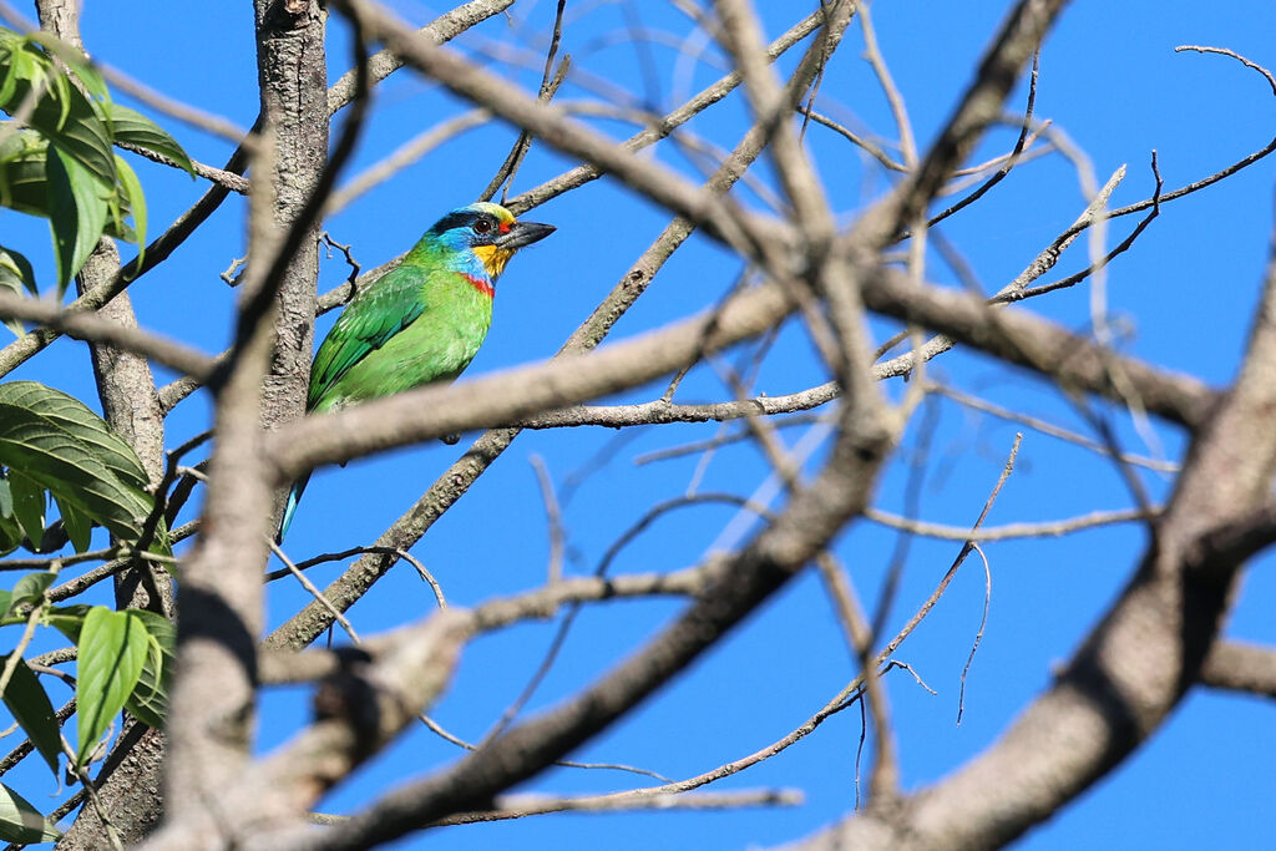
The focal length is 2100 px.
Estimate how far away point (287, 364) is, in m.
1.087
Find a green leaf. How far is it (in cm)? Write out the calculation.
Position in the image: (106, 672)
Edges: (82, 764), (121, 612)
Apparent size = √((121 - 82)² + (764 - 612)²) = 157 px
True size ≈ 7.5 cm
Distance from the camera = focal length · true size / apparent size = 2100 · 7.5 / 157 = 100.3 cm
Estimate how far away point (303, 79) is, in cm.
109.9
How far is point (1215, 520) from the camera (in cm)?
81.7
